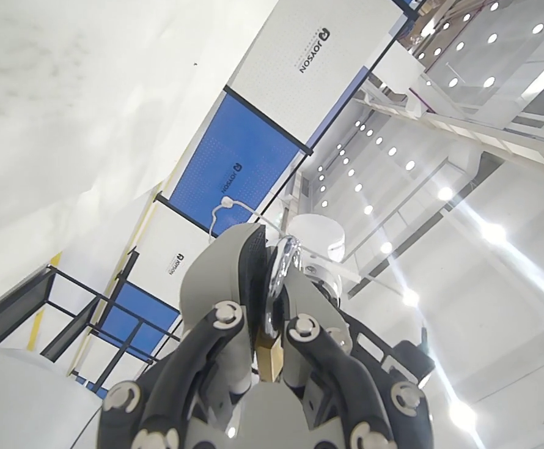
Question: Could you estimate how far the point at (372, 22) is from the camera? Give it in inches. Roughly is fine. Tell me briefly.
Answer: Along the camera's viewing axis, the point at (372, 22) is 110 in out.

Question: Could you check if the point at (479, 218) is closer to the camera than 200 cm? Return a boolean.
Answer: false

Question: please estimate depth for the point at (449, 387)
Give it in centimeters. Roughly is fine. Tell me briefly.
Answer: Relative to the camera, the point at (449, 387) sits at a depth of 425 cm.

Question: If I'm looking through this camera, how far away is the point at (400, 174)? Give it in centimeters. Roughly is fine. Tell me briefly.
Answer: The depth of the point at (400, 174) is 632 cm.

